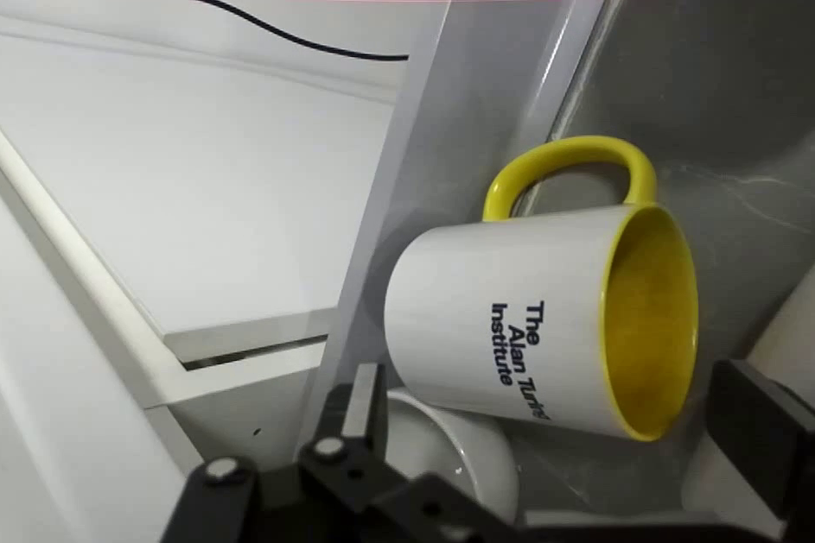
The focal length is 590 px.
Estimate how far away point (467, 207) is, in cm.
27.6
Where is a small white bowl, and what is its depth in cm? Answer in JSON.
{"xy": [450, 443], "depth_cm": 27.7}
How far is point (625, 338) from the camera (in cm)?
24.5
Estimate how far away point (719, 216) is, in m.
0.223
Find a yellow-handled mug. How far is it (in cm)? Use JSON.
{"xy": [543, 303], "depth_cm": 18.8}
